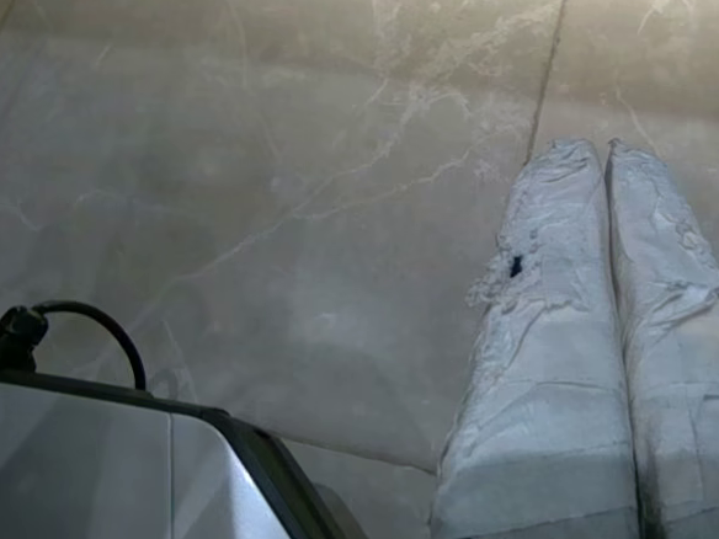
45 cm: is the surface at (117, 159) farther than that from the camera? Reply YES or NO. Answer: YES.
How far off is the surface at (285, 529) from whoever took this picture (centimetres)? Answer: It's 41.1 cm away.
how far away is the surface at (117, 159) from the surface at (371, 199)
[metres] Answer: Estimated: 0.236 m.
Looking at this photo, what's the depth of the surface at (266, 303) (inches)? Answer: Maybe 27.1 in.
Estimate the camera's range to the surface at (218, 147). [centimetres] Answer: Around 73.7 cm.
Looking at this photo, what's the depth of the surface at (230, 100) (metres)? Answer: It's roughly 0.747 m from the lens.
